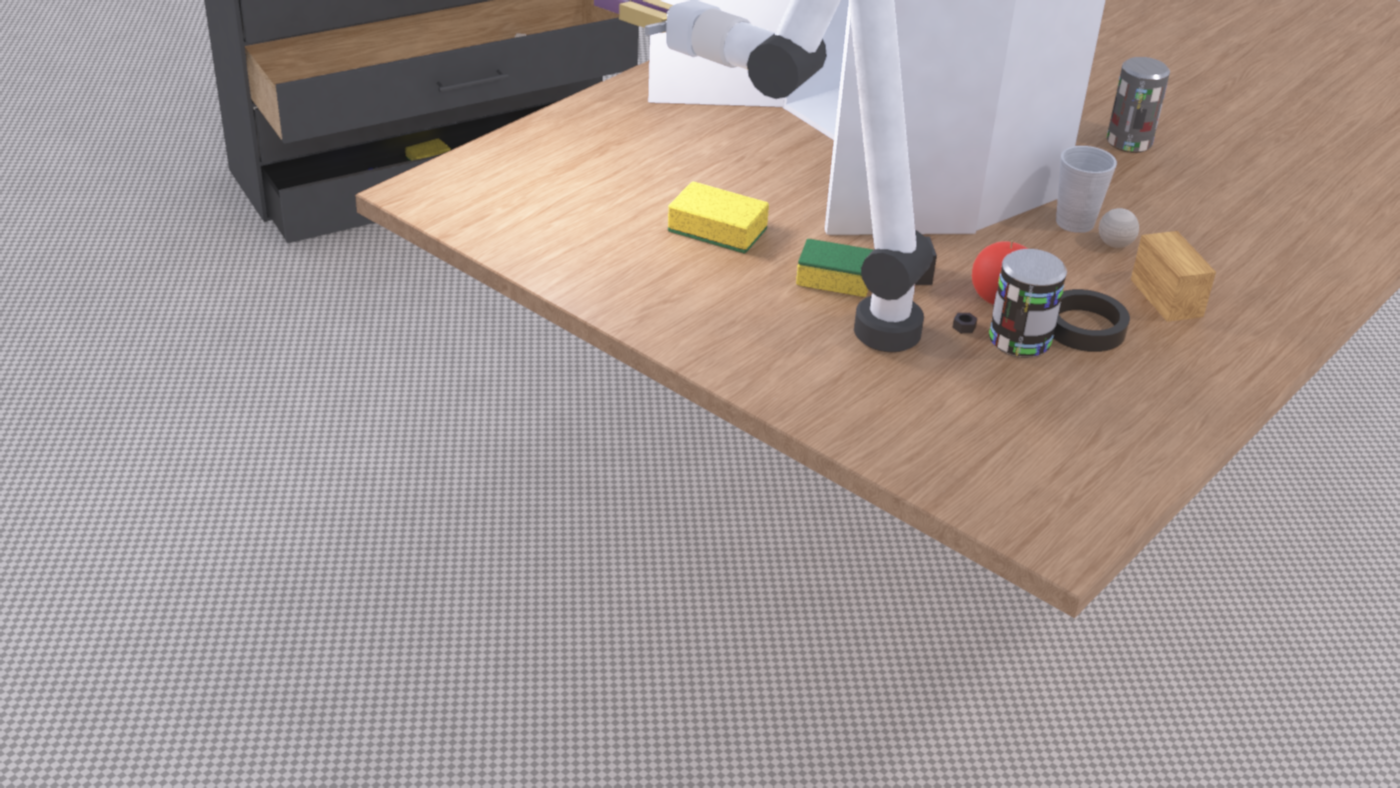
Along the viewing direction, how far away is the can located at (1027, 303) (feet)? Digits only.
Answer:
6.2
Tell me how far it is between the ball located at (1118, 228) and the sponge located at (718, 217). Give it in feet. Digits only.
Answer:
1.7
Compute the depth of the ball located at (1118, 228) in camera coordinates. Give it in feet. Digits only.
Answer:
6.9
Please report the distance between the lens and the sponge located at (718, 217). Give it in feet. Digits only.
Answer:
6.8
What's the depth of the point at (901, 487) in this frame (feet)? Digits only.
Answer:
5.7
how far is it the nut located at (964, 322) to the can located at (1027, 303)
Give it in feet. Digits only.
Answer:
0.3
Checking: how far is the point at (760, 633) from the point at (345, 335) (feet)? Digits only.
Answer:
4.0
